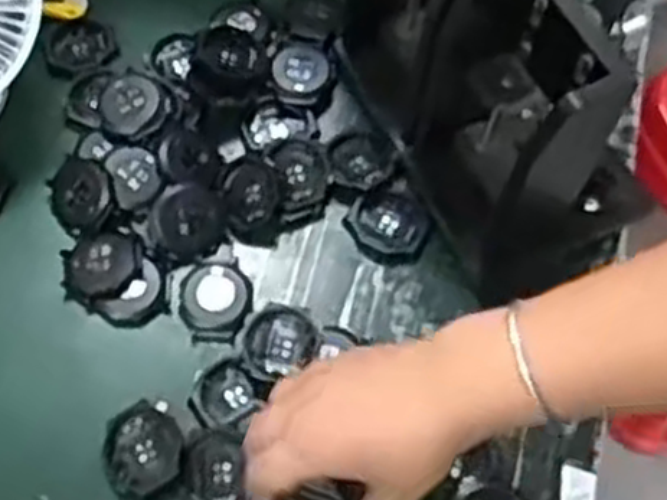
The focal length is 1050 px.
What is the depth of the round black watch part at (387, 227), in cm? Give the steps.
Edge pixels: (370, 191), (412, 261)
True size ≈ 5.4 cm
Apparent size = √((412 − 370)² + (261 − 191)²) = 82 px
Distance = focal length × true size / apparent size = 1050 × 5.4 / 82 = 69.1 cm
